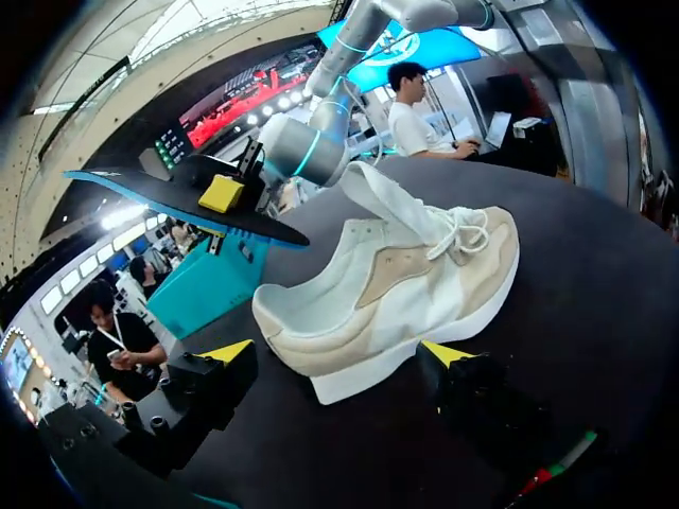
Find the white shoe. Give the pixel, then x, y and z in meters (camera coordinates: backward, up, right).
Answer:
(392,282), at (-0.150, -0.016, 0.037)

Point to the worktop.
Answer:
(599, 286)

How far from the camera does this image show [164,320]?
43.9cm

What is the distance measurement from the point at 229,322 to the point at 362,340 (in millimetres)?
372

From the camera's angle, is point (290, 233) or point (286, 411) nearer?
point (290, 233)

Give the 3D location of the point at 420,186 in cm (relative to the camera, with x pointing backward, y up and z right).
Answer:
(-51.8, 18.6, 21.0)

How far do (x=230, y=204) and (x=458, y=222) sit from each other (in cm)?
18.3

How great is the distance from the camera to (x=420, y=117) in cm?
104.2

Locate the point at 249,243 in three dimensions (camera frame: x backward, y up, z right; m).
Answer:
(-0.580, 0.045, -0.239)

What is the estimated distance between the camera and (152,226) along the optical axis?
475.6 centimetres

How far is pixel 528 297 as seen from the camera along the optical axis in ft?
0.533

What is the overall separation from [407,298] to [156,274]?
2288mm

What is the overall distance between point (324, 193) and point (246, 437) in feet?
3.111

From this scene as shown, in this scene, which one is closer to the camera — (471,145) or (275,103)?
(471,145)

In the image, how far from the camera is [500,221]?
0.182 metres

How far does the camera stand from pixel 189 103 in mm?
3831

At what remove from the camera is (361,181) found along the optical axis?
0.553ft

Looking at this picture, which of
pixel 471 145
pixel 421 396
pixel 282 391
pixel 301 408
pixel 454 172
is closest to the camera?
pixel 421 396

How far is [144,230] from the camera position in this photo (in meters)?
4.627
